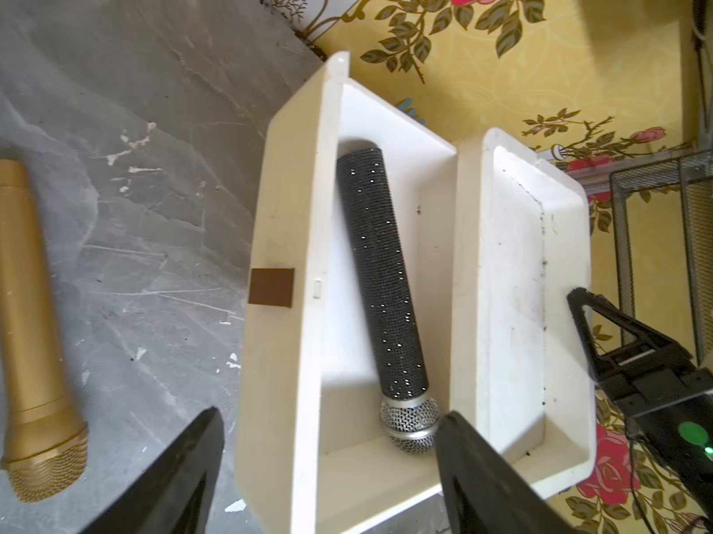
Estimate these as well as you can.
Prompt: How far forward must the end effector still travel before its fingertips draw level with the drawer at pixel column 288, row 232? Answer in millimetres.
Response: 97

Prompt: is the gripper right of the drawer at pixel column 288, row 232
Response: Yes.

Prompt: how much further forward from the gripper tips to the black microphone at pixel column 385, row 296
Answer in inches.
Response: 5.2

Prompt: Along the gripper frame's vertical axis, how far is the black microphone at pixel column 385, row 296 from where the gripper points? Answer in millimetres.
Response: down by 41

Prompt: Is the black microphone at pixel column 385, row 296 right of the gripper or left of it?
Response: right

